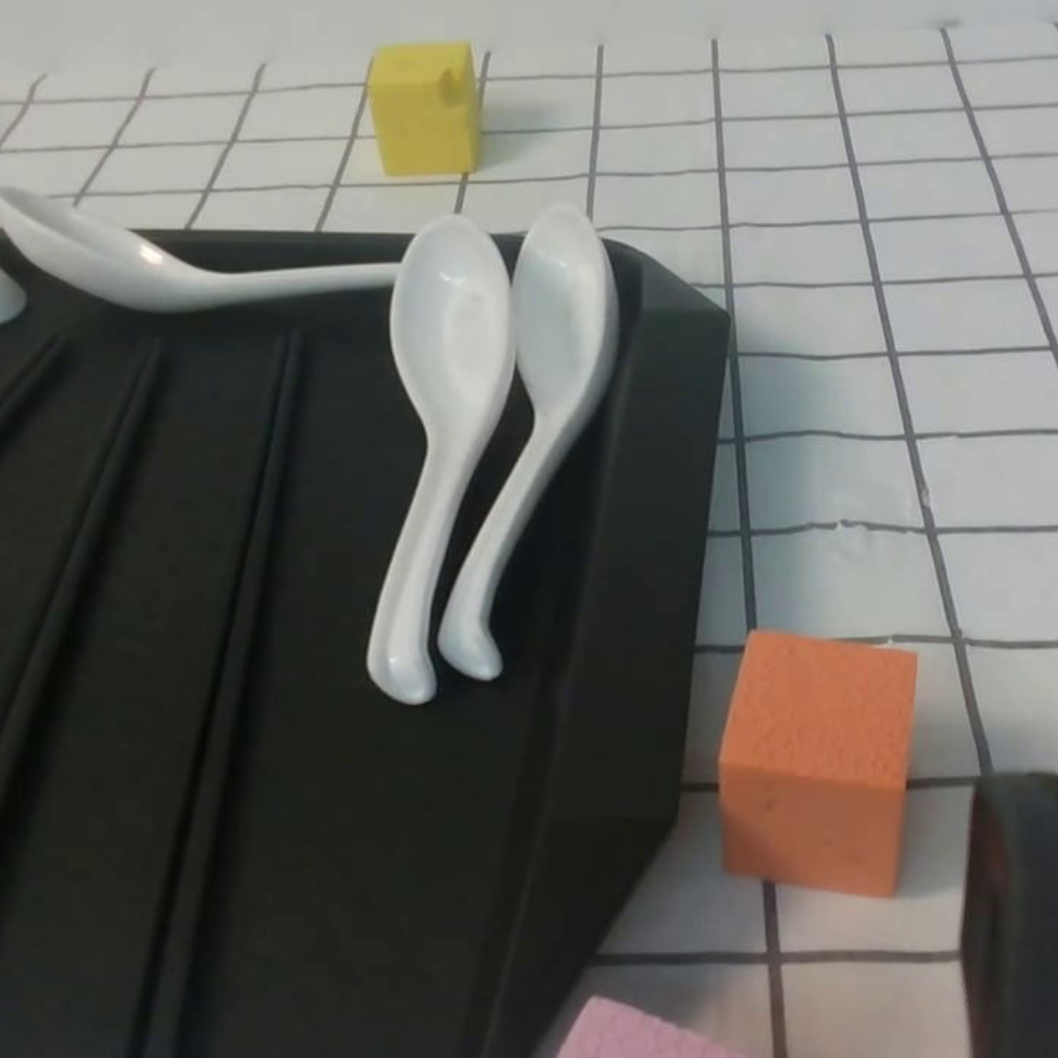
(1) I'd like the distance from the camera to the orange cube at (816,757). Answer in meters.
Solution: I'd say 0.250 meters.
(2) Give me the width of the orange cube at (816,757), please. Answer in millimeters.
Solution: That'd be about 35 millimeters.
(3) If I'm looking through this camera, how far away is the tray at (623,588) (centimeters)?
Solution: It's about 30.3 centimeters away.
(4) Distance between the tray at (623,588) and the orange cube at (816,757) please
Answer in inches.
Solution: Roughly 2.8 inches in a straight line.
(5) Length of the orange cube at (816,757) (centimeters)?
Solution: That's around 5.0 centimeters.
